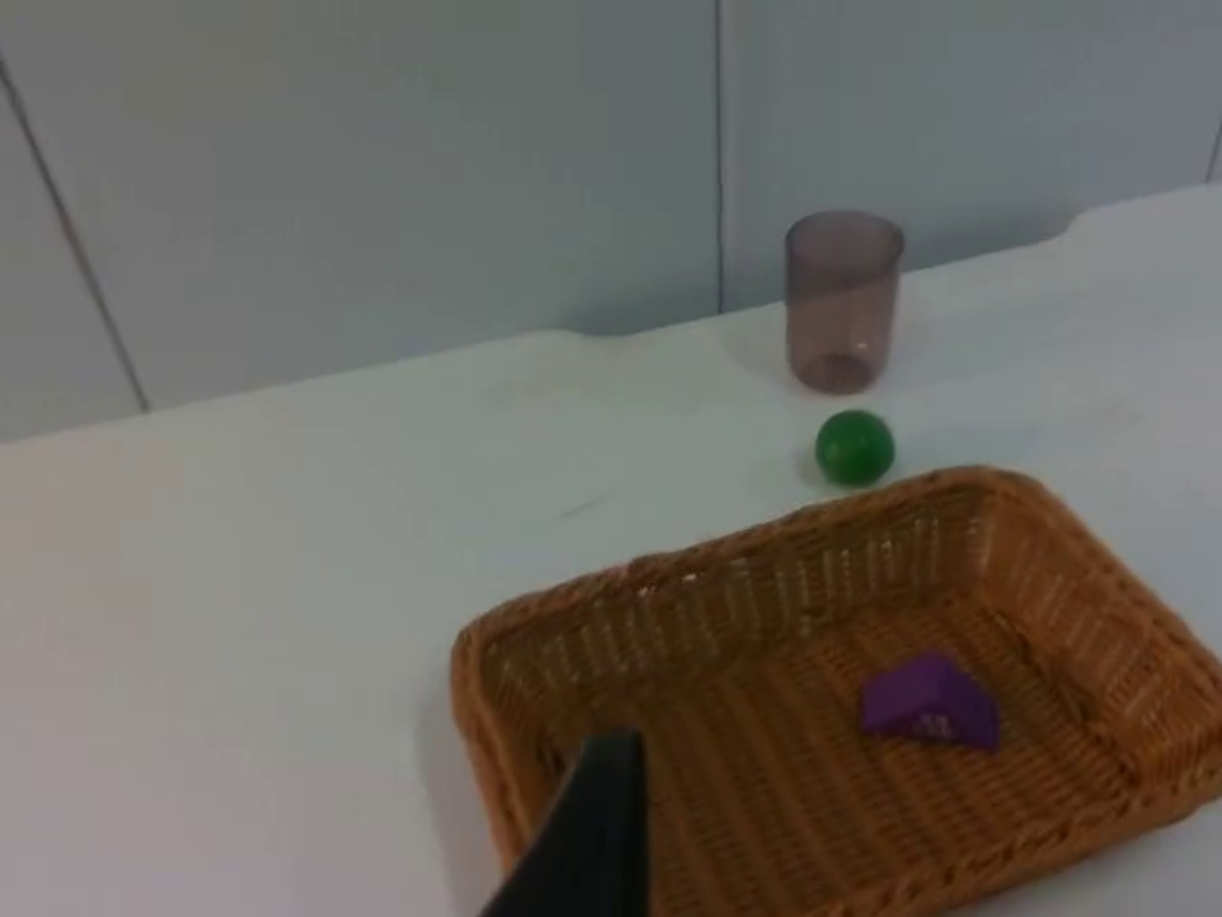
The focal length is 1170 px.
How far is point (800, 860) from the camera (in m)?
0.491
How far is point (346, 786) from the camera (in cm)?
54.3
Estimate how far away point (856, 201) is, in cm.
84.8
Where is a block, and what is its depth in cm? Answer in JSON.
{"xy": [930, 702], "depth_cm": 51.8}
